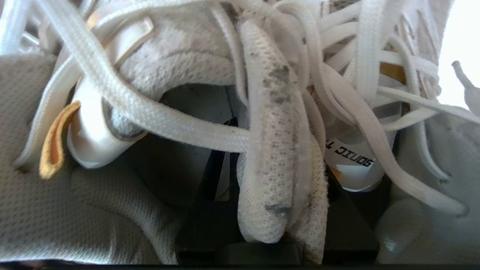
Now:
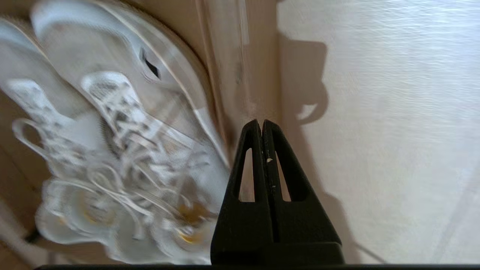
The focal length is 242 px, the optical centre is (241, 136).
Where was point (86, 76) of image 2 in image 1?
out of view
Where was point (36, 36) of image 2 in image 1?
out of view
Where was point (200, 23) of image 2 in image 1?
out of view
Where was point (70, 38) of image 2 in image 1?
out of view
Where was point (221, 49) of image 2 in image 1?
out of view
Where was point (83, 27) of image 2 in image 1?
out of view
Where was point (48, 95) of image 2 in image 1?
out of view
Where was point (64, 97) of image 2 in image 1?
out of view
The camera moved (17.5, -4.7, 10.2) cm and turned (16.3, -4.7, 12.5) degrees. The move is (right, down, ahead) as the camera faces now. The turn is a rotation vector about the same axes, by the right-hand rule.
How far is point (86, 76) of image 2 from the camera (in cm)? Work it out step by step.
In image 1: out of view, so can't triangulate
Depth by eye ≈ 19.0 cm
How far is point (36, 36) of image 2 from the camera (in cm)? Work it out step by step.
In image 1: out of view, so can't triangulate
Depth by eye ≈ 18.8 cm
